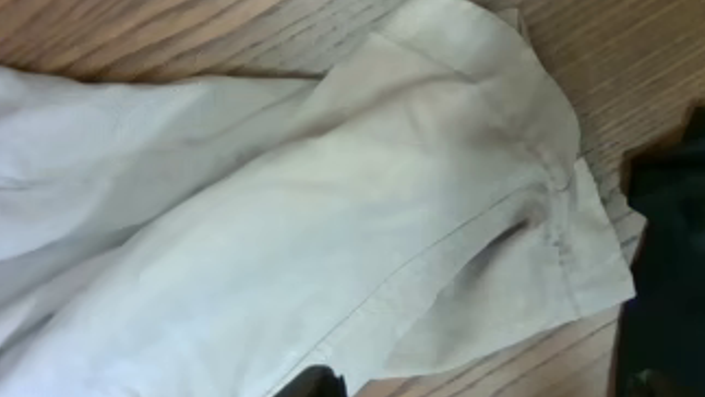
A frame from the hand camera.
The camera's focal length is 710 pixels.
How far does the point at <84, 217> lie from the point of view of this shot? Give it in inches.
~12.9 in.
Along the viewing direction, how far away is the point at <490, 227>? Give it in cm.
~28.1 cm.
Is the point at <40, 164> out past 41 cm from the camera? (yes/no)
No.
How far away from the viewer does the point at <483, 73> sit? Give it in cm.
~27.0 cm.
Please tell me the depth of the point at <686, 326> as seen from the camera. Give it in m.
~0.302 m.
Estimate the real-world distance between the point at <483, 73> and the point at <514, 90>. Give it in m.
~0.014 m.
